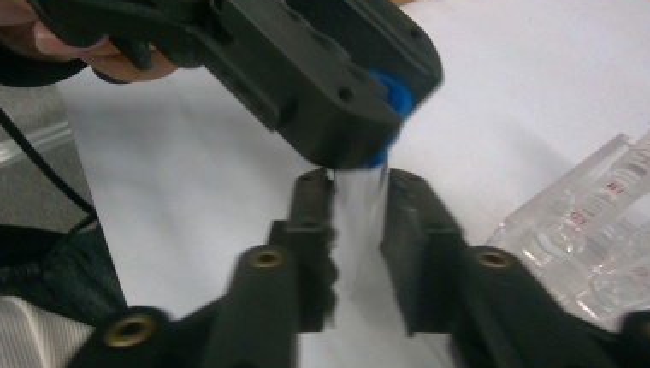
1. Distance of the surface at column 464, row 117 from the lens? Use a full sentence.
The depth of the surface at column 464, row 117 is 10.8 inches.
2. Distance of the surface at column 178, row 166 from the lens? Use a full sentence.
The depth of the surface at column 178, row 166 is 9.9 inches.
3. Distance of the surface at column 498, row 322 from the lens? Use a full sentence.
The depth of the surface at column 498, row 322 is 2.2 inches.
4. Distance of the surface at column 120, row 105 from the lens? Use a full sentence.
The depth of the surface at column 120, row 105 is 11.3 inches.
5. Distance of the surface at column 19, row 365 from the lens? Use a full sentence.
The depth of the surface at column 19, row 365 is 8.1 inches.
